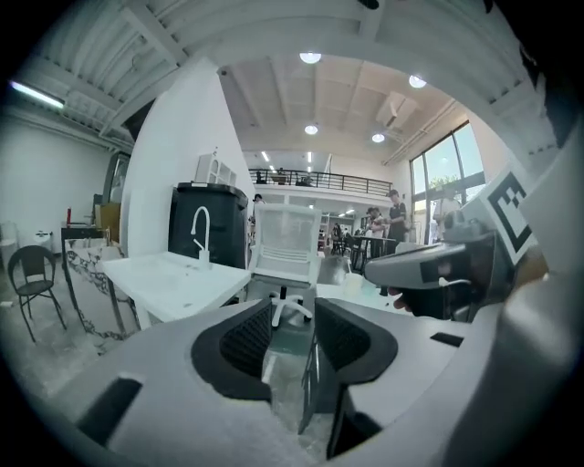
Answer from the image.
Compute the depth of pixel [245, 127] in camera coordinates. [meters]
Roughly 5.309 meters
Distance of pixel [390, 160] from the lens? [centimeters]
Roughly 534.4 centimeters
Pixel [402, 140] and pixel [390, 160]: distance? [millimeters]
Roughly 1384 millimeters
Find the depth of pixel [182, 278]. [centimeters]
Roughly 50.7 centimeters
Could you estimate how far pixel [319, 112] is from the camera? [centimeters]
Roughly 452.9 centimeters
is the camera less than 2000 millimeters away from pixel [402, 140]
No
